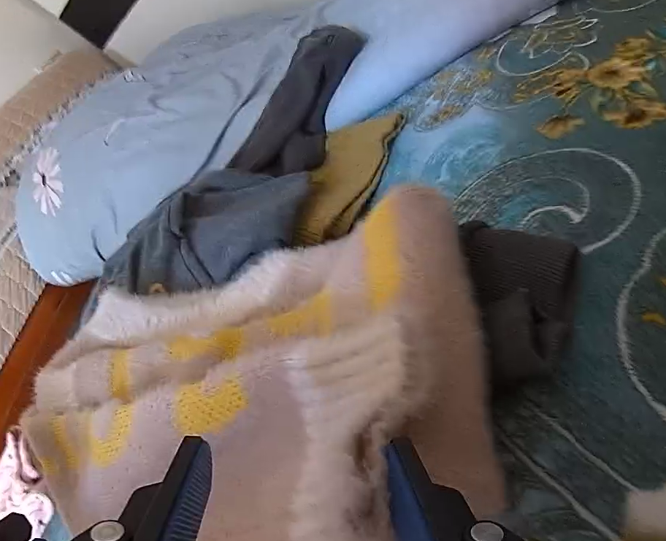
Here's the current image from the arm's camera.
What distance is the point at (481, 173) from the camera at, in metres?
0.284
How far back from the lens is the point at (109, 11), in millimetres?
1467
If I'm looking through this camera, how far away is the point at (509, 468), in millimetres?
154
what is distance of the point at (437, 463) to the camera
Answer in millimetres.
136
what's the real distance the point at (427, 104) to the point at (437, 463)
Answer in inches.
13.9
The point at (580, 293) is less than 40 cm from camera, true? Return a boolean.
true
